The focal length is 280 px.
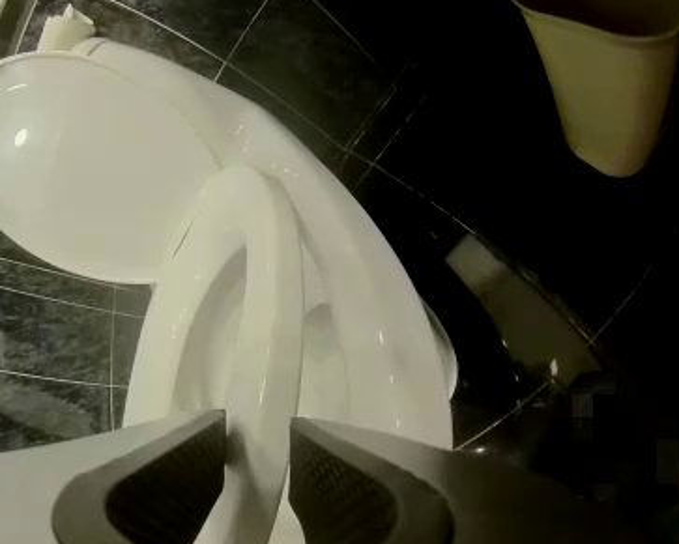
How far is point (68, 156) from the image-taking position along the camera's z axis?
267 millimetres

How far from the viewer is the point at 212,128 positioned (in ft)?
1.16

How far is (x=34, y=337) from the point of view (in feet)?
1.26

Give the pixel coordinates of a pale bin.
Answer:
[610,30]

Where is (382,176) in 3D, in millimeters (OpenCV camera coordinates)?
(118, -246, 737)

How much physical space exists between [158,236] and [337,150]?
0.56m

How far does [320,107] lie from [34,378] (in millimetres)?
925

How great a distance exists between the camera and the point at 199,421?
0.269ft

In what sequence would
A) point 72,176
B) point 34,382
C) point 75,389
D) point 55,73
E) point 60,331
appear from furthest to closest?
point 60,331
point 75,389
point 34,382
point 72,176
point 55,73

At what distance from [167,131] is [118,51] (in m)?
0.17

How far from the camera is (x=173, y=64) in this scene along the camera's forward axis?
1.087 feet

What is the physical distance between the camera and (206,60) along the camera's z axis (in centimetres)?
45.9

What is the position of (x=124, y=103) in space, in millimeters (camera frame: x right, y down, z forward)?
(-269, -231, 267)

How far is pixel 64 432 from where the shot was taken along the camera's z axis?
32.8 cm

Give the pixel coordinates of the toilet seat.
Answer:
[242,290]

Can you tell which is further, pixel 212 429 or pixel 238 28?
pixel 238 28

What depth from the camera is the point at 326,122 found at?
2.296 feet

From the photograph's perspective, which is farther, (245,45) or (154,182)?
(245,45)

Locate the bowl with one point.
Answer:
[376, 346]

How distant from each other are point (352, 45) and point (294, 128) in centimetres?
25.7
